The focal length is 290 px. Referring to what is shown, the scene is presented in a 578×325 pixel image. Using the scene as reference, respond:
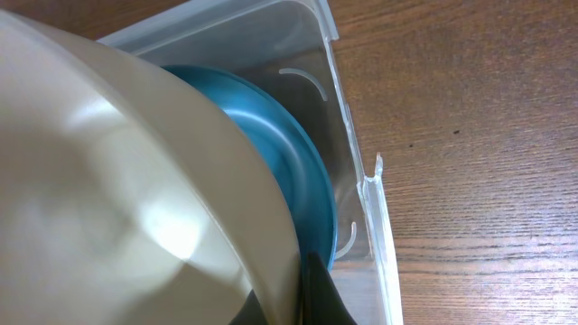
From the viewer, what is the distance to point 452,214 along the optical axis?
19.9 centimetres

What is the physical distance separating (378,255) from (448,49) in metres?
0.148

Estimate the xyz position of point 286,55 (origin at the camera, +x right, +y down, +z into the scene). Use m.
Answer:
(0.000, -0.074, 0.204)

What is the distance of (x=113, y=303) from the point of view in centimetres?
13.5

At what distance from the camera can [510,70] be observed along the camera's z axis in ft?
0.564

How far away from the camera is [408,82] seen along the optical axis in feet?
0.616

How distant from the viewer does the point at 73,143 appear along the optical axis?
123mm

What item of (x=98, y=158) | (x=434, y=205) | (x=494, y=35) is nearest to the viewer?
(x=98, y=158)

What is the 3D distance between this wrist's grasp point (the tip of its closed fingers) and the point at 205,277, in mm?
56

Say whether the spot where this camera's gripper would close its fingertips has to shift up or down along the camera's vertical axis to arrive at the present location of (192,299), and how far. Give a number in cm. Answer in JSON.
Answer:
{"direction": "down", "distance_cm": 2.8}

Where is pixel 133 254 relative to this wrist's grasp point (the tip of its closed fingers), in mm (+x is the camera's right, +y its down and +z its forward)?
(-72, 9, 42)

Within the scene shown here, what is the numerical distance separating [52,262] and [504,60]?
261mm

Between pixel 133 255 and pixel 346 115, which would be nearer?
pixel 133 255

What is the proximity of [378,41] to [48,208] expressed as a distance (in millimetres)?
201

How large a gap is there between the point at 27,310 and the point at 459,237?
0.806ft

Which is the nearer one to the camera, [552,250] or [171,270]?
[171,270]

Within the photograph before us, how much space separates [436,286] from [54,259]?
236 mm

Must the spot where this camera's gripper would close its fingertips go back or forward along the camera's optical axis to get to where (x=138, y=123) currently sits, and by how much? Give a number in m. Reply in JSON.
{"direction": "back", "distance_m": 0.035}

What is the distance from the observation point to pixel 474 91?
179 mm

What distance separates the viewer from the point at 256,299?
2.56 inches

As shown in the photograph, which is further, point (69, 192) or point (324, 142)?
point (324, 142)

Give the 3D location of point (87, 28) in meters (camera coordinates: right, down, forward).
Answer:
(-0.167, -0.111, 0.243)

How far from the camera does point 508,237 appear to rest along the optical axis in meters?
0.193

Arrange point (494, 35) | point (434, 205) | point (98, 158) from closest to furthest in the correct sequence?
point (98, 158), point (494, 35), point (434, 205)

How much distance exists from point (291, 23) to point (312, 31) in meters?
0.016

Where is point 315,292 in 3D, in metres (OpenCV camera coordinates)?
(0.007, 0.030, 0.068)

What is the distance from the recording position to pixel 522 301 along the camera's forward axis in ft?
0.657
